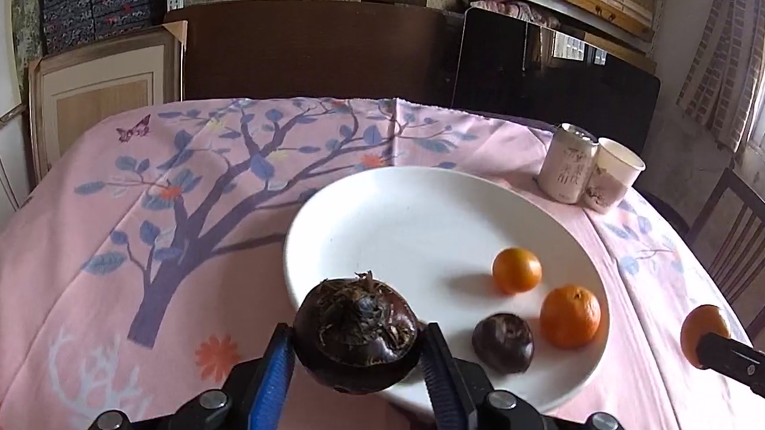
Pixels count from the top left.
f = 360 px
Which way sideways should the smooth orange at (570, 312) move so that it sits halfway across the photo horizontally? left
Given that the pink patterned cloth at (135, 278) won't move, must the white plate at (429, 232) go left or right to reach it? left
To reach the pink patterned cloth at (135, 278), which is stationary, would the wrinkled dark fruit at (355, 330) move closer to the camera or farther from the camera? farther
